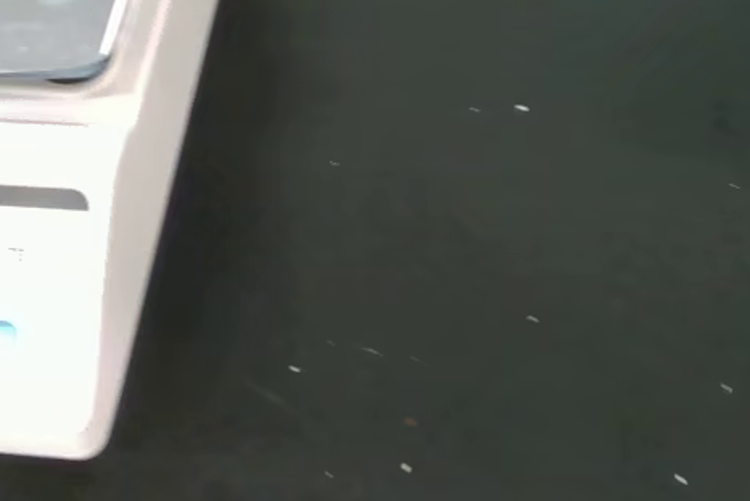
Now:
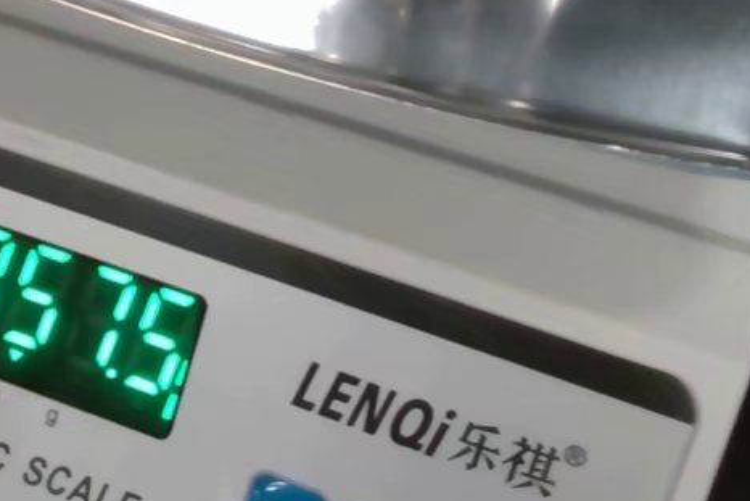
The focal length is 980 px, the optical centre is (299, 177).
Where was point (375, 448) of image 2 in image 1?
out of view
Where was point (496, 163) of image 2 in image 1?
out of view
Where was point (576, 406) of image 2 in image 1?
[33, 218]
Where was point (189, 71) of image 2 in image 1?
out of view
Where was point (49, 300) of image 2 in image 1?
out of view
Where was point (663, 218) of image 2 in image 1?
[72, 120]
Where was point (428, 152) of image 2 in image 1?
out of view
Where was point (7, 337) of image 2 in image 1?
out of view
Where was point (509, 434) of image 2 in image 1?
[1, 243]
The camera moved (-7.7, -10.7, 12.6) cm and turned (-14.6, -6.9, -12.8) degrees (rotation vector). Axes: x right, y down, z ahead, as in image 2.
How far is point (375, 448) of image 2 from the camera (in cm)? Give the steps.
In image 1: out of view, so can't triangulate
Estimated depth: about 15.7 cm
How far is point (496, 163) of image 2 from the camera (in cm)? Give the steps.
In image 1: out of view, so can't triangulate
Estimated depth: about 16.2 cm
